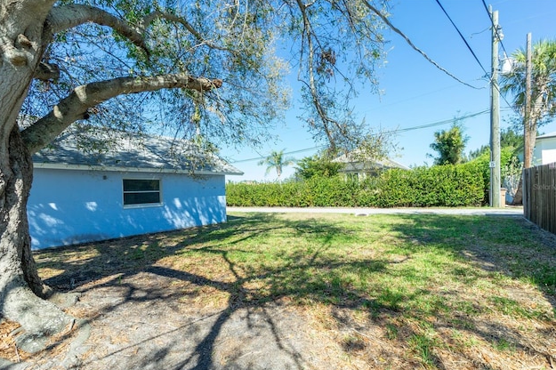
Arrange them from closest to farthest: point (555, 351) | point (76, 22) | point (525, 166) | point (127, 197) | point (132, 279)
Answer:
point (555, 351), point (76, 22), point (132, 279), point (127, 197), point (525, 166)

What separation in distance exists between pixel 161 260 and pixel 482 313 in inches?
221

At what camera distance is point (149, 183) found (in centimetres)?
1023

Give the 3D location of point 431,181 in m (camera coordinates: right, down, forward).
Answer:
(8.77, -0.18, 16.06)

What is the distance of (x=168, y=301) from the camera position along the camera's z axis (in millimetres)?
3772

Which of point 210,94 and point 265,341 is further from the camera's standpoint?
point 210,94

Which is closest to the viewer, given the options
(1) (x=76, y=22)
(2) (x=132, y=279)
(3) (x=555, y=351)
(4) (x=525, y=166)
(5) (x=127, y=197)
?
(3) (x=555, y=351)

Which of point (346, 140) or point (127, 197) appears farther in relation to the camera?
point (127, 197)

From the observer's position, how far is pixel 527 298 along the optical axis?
11.4 feet

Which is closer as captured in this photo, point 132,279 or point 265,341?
point 265,341

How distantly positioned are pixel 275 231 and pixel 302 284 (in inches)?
203

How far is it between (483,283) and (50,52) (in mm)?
7813

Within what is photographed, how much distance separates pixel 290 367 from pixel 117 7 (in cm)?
588

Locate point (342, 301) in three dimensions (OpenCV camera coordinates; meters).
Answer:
(0.82, 1.47, 3.54)

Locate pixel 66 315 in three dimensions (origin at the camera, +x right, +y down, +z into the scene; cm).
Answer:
(-230, 142, 309)

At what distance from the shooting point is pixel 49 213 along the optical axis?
7.83m

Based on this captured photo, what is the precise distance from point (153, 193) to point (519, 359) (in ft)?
34.2

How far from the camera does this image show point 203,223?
1196 cm

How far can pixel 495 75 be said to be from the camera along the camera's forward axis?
10999mm

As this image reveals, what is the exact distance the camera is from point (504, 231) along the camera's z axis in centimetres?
775

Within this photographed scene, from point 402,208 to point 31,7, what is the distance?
1718 centimetres

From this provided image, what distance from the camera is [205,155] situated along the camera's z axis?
6.33 metres

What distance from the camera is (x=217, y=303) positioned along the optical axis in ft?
11.9
